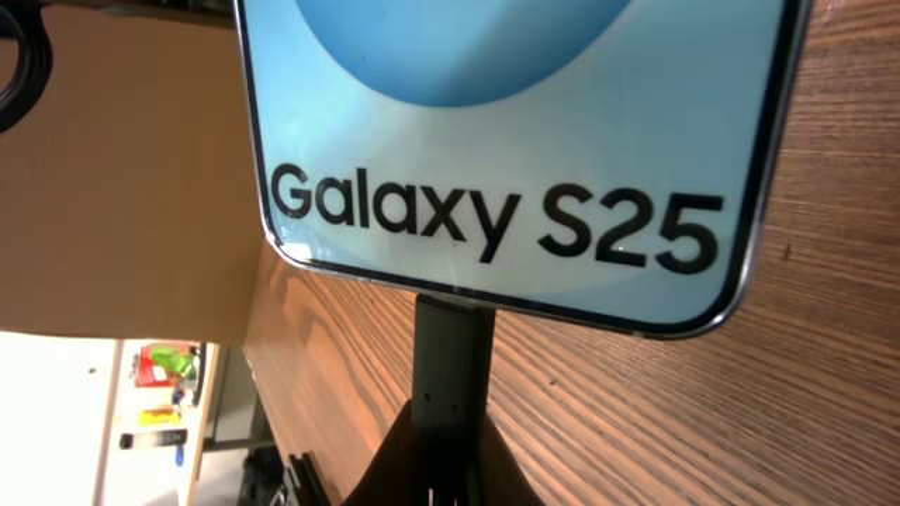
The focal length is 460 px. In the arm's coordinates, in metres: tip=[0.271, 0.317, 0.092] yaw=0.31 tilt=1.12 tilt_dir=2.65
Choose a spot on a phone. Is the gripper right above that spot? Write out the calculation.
Phone: pixel (516, 146)
Going straight down, the gripper lands at: (691, 406)
Error right in the image ≈ 0.047 m (as if seen from straight overhead; perspective puts the point's pixel left of the landing spot)
Error up in the image ≈ 0.034 m
Image right, in the arm's axes = (cos(yaw), sin(yaw)) = (cos(0.31), sin(0.31)) = (0.952, 0.305)
Image up, in the arm's axes = (-sin(yaw), cos(yaw)) = (-0.305, 0.952)
Move = error right × image right + error up × image up = 0.047 × (0.952, 0.305) + 0.034 × (-0.305, 0.952) = (0.034, 0.047) m
Target = tip + move = (0.271, 0.317) + (0.034, 0.047) = (0.305, 0.364) m
Length of the move = √(0.034² + 0.047²) = 0.058 m
Lined up (within 0.02 m)? 0.058 ≥ 0.02, so no
